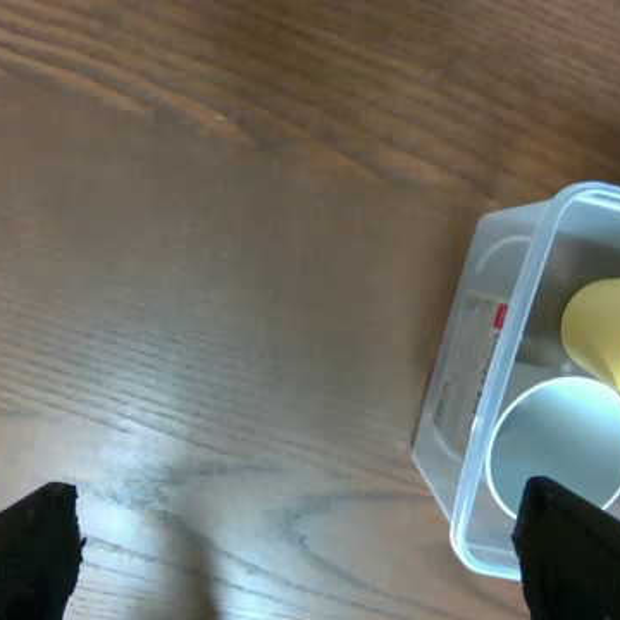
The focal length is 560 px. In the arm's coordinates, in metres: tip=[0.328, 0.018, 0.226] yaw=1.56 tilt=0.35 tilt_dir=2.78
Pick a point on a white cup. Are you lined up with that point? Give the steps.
White cup: at (567, 431)
Where the gripper would land: (235, 317)
Error right in the picture ≈ 0.175 m
Error up in the picture ≈ -0.055 m
Picture right, in the arm's axes = (cos(yaw), sin(yaw)) = (cos(1.56), sin(1.56)) = (0.011, 1.000)
Picture up, in the arm's axes = (-sin(yaw), cos(yaw)) = (-1.000, 0.011)
Move = error right * picture right + error up * picture up = 0.175 * (0.011, 1.000) + (-0.055) * (-1.000, 0.011) = (0.057, 0.174) m
Goal = tip + move = (0.328, 0.018) + (0.057, 0.174) = (0.385, 0.192) m
Distance to move = sqrt(0.057^2 + 0.174^2) = 0.183 m
Lined up (within 0.02 m)? 0.183 >= 0.02, so no
